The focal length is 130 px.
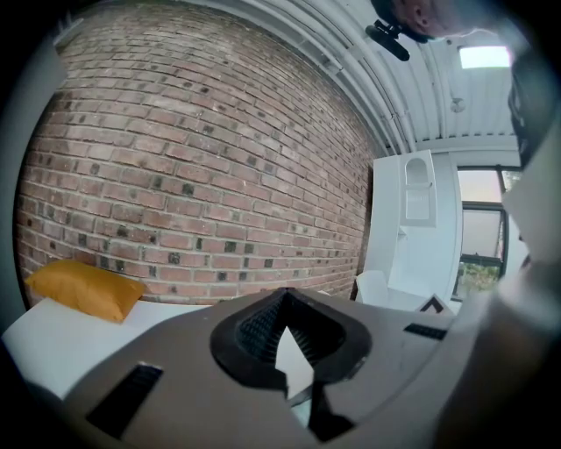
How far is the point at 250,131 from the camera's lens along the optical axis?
47.7 cm

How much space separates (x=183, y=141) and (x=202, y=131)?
0.08 meters

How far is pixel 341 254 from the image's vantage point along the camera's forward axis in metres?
0.91

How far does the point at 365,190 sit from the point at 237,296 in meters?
1.29

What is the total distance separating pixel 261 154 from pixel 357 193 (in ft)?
2.83

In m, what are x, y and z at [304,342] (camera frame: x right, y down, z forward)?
(0.016, 0.084, 0.074)

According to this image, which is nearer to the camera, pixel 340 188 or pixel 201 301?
pixel 201 301

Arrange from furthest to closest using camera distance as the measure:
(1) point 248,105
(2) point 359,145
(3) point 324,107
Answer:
(2) point 359,145, (3) point 324,107, (1) point 248,105

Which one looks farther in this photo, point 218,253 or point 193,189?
point 218,253

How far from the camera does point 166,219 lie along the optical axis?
1.125 feet

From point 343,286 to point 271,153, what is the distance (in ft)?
3.57

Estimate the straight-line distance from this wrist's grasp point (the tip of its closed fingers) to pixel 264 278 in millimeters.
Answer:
494

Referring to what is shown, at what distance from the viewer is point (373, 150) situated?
1278mm

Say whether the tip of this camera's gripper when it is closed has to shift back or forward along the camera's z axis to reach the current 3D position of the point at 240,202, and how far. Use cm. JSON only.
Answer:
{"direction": "forward", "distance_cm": 37.3}

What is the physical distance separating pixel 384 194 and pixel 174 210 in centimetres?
141.6

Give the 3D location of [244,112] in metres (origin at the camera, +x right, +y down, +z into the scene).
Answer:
(-0.156, -0.472, 0.454)

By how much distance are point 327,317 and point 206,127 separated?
0.59 meters

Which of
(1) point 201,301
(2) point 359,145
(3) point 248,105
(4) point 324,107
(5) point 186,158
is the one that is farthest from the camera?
(2) point 359,145

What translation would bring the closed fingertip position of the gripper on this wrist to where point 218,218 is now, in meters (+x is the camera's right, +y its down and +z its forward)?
(-0.231, -0.070, 0.331)

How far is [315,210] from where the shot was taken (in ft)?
2.34

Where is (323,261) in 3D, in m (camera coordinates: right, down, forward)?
(0.264, 0.240, 0.789)

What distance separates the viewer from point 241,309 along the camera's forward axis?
6.9cm

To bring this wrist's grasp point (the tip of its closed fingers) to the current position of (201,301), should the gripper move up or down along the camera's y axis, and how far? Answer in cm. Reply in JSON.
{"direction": "down", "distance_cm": 23.8}

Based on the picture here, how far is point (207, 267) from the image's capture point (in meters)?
0.42

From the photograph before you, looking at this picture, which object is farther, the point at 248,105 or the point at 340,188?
the point at 340,188

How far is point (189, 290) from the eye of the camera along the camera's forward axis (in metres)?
0.39

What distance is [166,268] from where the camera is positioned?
1.133 ft
